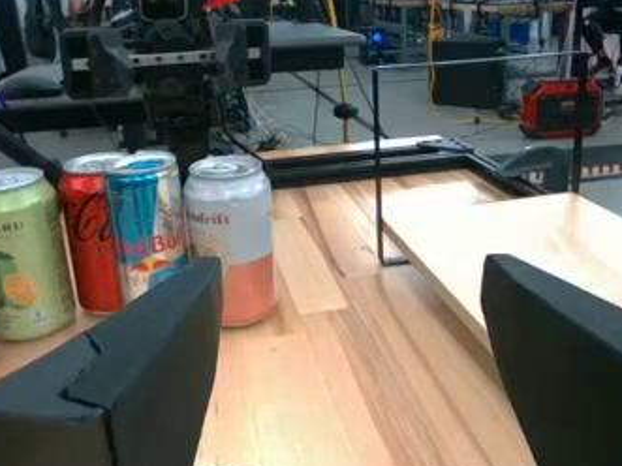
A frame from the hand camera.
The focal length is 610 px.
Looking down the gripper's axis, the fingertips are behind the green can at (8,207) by 297 mm.
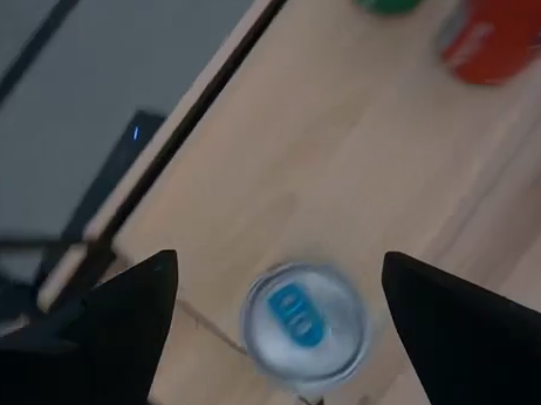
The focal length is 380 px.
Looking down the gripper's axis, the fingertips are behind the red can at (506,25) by 137 mm.
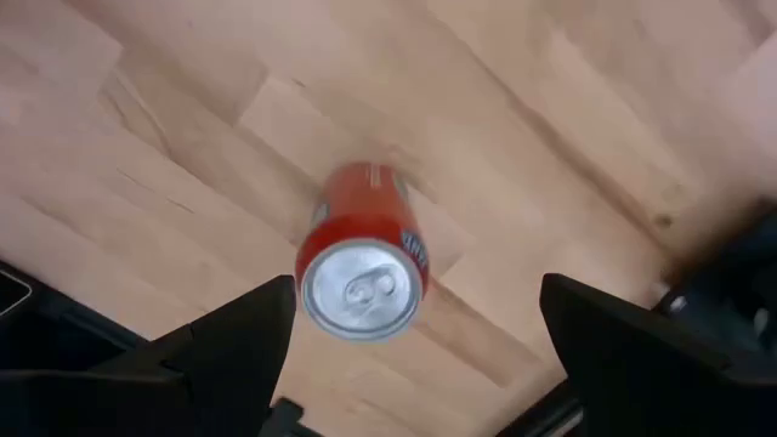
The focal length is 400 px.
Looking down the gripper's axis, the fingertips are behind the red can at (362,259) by 52 mm.
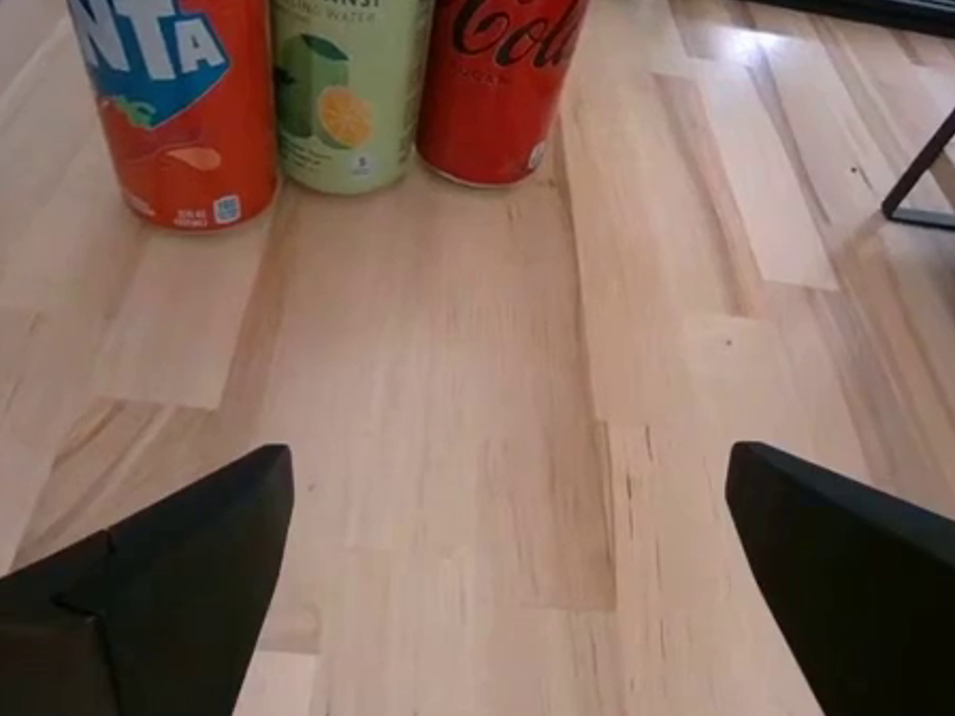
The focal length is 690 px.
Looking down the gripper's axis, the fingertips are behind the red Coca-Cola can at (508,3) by 198 mm.
